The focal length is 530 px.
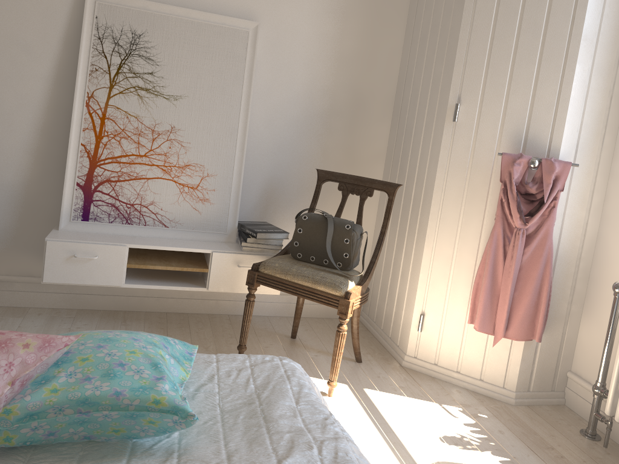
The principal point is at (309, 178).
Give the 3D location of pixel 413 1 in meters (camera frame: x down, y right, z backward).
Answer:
(-1.00, 0.59, -3.00)

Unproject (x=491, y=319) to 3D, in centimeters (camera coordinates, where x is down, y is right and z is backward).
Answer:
(63, 81, -238)

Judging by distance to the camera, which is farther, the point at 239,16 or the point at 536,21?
the point at 239,16

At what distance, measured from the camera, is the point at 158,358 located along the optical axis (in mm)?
1028

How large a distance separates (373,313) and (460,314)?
0.66 m

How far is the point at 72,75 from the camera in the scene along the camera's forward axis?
2629mm

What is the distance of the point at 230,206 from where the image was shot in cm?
279

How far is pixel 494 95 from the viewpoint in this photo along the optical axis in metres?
2.42

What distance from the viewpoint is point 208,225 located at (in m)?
2.76

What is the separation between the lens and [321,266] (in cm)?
243

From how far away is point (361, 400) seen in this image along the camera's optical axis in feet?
7.34

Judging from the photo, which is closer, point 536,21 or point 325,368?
point 536,21

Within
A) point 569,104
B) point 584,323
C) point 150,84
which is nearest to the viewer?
point 569,104

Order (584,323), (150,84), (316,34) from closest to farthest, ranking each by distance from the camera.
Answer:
(584,323) < (150,84) < (316,34)

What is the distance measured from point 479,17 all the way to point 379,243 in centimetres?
114

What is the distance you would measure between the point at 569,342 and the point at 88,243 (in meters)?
2.25

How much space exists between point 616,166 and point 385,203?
46.5 inches

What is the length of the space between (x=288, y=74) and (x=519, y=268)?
153cm

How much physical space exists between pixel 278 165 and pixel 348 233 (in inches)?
29.8

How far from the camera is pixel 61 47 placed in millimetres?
2598

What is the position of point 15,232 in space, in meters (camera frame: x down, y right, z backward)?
(0.27, -1.46, -2.65)

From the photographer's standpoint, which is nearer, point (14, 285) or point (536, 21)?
point (536, 21)

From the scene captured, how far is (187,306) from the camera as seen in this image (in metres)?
2.92
